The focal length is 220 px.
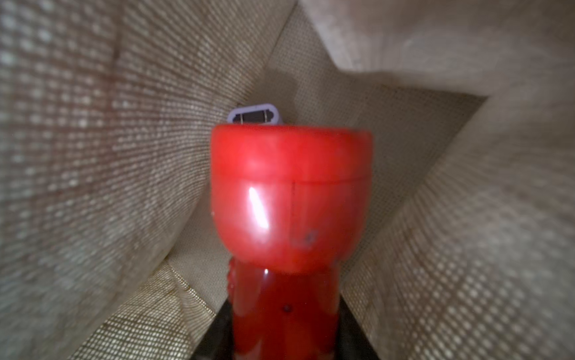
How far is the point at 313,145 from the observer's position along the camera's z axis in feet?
0.184

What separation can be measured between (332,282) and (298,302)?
0.012 m

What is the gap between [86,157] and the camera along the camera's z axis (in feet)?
0.185

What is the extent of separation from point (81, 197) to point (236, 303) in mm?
51

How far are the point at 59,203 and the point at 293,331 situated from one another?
0.224 ft

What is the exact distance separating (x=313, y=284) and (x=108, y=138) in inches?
2.63

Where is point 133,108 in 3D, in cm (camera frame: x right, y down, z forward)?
(-4.3, -1.9, 6.1)

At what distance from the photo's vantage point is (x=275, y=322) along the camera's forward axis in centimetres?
6.1

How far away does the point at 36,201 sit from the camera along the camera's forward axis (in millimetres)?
51

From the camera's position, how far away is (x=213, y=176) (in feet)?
0.215

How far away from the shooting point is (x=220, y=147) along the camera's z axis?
0.063 metres

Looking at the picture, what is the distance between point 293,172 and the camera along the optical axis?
5.6 cm

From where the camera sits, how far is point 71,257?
0.063 meters

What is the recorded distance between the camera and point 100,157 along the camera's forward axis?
59 mm

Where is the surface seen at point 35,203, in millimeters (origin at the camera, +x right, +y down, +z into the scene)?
(-59, 5, 51)

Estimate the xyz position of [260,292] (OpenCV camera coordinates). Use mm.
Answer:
(-7, 29, 61)

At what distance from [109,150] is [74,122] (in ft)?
0.036
